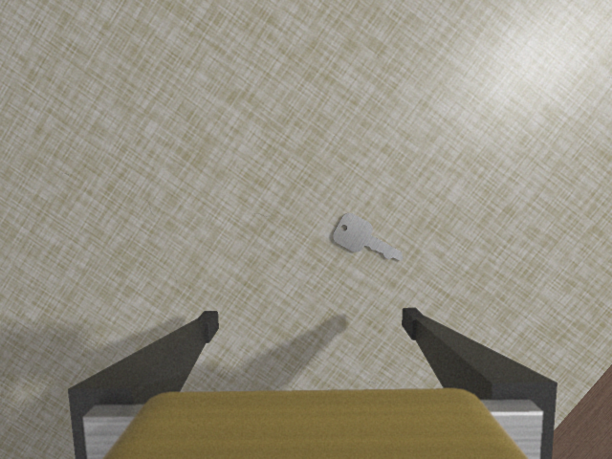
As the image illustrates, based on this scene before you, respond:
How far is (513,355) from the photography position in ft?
0.71

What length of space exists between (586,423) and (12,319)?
160.7 centimetres

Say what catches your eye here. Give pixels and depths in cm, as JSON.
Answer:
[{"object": "key", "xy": [361, 237], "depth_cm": 20.5}]

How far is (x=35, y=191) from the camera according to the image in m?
0.21

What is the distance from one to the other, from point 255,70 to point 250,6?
0.04m

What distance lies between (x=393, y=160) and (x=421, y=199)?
1.19 inches

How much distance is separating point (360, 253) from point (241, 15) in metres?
0.16

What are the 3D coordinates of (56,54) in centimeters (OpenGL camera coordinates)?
(-15.0, 10.6, -19.6)

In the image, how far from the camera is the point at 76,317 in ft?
0.71

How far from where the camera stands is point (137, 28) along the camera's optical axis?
194mm

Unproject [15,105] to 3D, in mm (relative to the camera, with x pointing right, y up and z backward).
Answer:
(-178, 76, -200)

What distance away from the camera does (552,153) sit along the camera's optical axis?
0.20m

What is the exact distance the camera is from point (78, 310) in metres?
0.21

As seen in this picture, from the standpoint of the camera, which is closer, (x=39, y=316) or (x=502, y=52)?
(x=502, y=52)

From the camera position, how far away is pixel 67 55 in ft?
0.64

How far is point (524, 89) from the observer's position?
197 millimetres
